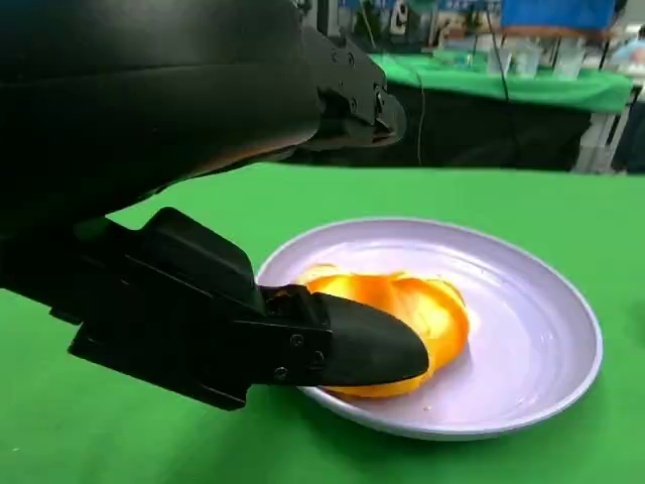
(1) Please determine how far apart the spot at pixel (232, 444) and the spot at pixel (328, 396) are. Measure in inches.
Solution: 1.9in
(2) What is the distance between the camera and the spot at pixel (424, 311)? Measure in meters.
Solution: 0.197m
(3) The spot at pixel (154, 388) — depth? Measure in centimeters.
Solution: 19.8cm
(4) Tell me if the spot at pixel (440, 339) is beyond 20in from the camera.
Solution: no
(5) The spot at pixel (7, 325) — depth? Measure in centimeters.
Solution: 23.8cm
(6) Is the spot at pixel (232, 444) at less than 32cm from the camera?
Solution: yes
